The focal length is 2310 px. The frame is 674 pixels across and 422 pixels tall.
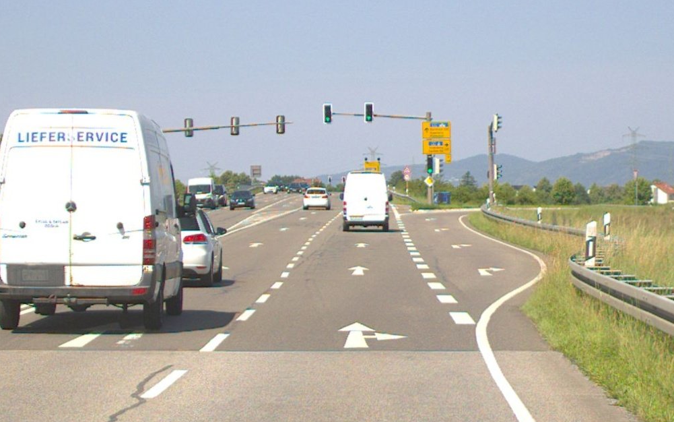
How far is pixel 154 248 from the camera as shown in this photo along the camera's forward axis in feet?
86.3

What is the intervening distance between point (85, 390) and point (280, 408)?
2.13m

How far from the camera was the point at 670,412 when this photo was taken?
54.9ft

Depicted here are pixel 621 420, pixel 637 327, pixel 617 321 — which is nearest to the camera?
pixel 621 420

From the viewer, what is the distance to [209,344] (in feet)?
82.3

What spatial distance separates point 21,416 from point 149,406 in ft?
3.94

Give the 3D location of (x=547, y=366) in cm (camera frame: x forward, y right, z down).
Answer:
(2218, 203, 149)

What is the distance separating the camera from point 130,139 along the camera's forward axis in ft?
86.5

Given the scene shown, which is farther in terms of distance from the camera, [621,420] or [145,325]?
[145,325]

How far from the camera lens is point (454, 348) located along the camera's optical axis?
24.7 meters

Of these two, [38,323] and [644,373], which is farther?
[38,323]

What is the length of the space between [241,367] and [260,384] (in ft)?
6.49

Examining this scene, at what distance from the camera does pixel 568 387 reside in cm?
1965

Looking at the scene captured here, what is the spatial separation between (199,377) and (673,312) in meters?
4.29

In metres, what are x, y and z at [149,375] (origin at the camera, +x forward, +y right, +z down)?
(20.82, -1.69, 1.47)

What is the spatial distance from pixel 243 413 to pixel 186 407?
28.0 inches

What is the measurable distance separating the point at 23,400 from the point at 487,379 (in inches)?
171

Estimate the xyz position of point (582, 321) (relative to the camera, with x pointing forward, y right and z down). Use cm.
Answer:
(2923, 313, 140)

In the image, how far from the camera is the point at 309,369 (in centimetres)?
2166

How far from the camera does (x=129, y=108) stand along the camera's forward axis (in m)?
26.5

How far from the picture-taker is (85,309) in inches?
1069

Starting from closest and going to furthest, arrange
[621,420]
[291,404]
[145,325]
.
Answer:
[621,420] < [291,404] < [145,325]

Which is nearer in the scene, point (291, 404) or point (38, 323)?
point (291, 404)
